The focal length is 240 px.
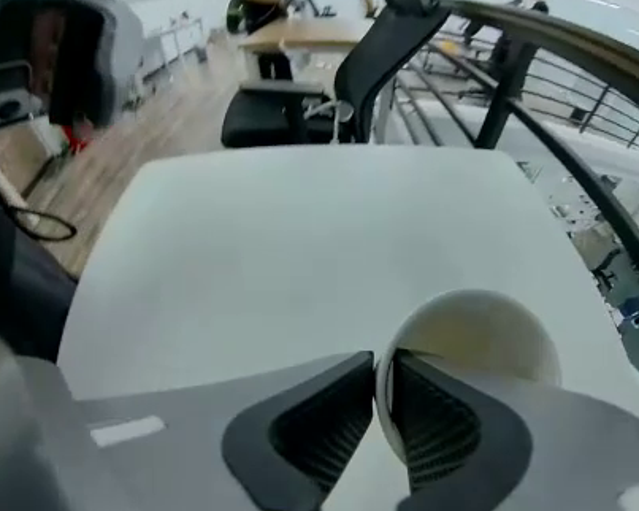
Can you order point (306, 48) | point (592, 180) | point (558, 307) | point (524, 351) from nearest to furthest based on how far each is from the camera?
1. point (524, 351)
2. point (558, 307)
3. point (592, 180)
4. point (306, 48)

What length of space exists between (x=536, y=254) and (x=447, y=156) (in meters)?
0.192

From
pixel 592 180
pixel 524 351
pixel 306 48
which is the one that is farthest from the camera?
pixel 306 48

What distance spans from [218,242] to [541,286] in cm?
34.3

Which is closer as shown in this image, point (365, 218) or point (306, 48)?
point (365, 218)

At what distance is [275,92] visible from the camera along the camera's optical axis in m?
0.590

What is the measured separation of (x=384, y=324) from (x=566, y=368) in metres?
0.182

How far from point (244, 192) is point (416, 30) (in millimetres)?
809

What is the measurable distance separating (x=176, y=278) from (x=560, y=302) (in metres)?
0.392

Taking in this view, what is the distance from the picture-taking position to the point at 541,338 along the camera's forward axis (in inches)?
3.24

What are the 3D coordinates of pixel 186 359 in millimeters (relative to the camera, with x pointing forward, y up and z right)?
(193, -86, -114)

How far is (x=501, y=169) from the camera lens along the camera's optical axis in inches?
10.97

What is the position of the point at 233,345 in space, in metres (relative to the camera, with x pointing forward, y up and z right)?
(0.196, -0.073, -0.072)

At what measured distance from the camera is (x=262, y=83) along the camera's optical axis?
0.590 meters

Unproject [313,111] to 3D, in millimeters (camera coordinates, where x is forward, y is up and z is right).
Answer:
(799, 517, -44)

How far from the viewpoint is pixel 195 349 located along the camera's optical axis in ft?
0.647

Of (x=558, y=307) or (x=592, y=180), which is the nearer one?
(x=558, y=307)

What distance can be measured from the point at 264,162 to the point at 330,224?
144 mm

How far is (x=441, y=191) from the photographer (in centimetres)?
26.2

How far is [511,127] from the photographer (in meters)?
1.561

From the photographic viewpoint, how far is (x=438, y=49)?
0.710 metres

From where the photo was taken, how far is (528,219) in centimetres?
22.5
